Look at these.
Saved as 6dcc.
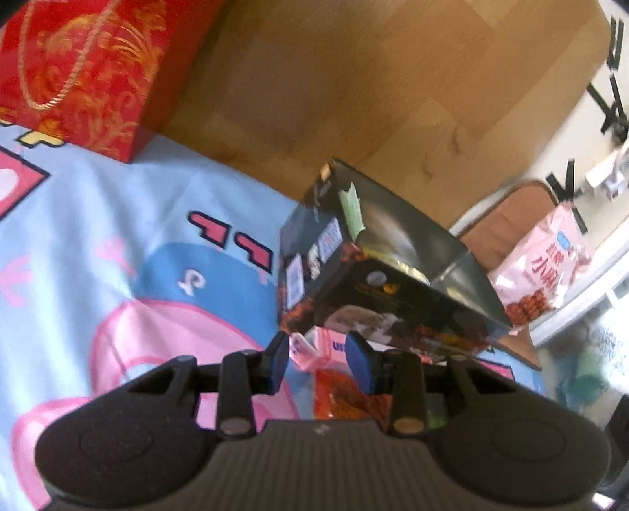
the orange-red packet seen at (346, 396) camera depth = 177 millimetres
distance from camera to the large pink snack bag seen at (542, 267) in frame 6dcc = 346 millimetres
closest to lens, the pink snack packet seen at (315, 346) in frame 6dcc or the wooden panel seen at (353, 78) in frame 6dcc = the pink snack packet
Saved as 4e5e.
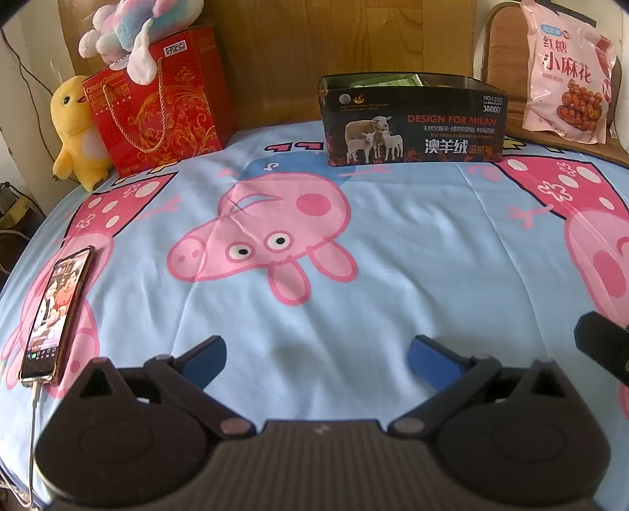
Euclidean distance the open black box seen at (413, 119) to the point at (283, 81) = 268 millimetres
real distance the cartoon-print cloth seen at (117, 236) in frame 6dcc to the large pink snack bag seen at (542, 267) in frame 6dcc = 498 millimetres
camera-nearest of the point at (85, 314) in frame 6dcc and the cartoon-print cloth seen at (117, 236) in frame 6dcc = the point at (85, 314) in frame 6dcc
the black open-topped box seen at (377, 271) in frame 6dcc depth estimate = 156 millimetres
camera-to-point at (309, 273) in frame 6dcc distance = 177 millimetres
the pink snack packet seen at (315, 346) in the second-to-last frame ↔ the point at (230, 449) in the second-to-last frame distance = 129 millimetres
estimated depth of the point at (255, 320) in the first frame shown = 184 millimetres
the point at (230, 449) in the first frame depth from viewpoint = 50 millimetres
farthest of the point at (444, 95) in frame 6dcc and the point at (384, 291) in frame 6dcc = the point at (444, 95) in frame 6dcc
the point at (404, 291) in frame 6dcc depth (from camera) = 170 millimetres
